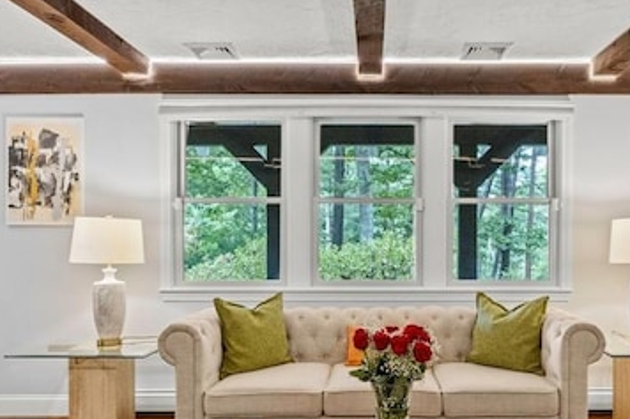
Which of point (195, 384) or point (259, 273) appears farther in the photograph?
point (259, 273)

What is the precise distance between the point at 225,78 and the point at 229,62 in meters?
0.11

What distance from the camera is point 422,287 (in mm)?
4721

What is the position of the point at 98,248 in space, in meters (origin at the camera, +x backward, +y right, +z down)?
(-4.30, -1.30, 0.24)

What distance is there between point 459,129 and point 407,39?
94 centimetres

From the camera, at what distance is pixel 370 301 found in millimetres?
4725

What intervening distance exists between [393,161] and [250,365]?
1.81m

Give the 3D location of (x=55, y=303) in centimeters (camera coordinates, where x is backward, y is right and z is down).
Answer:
(-494, -179, 66)

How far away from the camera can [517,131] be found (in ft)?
15.9

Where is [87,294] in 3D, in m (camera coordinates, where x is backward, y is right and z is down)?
(-4.92, -1.57, 0.60)

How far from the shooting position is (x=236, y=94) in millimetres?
4855

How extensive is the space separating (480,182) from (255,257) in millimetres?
1694

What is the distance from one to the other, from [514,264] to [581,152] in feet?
2.98

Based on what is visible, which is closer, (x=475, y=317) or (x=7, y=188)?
(x=475, y=317)

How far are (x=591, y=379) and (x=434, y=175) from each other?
5.97 ft

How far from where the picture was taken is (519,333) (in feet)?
12.7

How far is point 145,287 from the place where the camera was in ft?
16.0

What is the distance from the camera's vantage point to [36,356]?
3878mm

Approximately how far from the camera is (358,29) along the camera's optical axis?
365 centimetres

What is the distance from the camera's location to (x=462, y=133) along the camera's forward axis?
485cm
